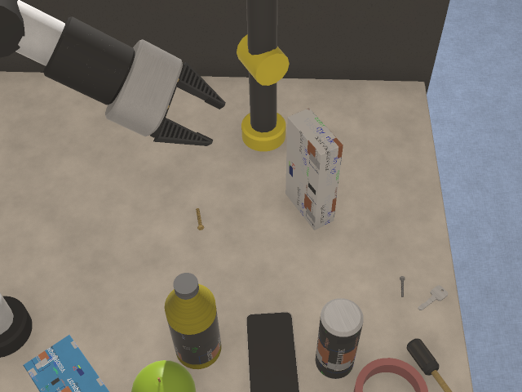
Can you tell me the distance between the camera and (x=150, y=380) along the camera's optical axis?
0.812 m

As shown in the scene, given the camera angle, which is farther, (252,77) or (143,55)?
(252,77)

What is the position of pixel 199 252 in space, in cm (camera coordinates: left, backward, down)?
(9.7, -102.1, 8.9)

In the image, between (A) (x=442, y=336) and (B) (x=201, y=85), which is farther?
(A) (x=442, y=336)

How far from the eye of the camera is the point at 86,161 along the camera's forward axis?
3.761 feet

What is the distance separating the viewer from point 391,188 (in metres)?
1.098

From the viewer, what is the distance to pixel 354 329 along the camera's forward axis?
78.8cm

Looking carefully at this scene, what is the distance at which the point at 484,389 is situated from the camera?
5.441 feet

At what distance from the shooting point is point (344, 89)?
1.254 m

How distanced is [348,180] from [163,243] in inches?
13.06

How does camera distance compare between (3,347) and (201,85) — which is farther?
(3,347)

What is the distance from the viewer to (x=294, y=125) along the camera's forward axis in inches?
37.07

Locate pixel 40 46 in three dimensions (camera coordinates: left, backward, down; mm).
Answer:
(223, -656, -151)

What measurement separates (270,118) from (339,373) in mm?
453

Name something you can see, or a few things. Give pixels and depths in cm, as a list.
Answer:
- bottle (193, 322): 80.3 cm
- box (312, 167): 94.7 cm

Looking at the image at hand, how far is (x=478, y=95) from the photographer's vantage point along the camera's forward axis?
234.3 cm

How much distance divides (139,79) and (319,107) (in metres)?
0.588

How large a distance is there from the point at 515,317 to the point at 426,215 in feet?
2.929
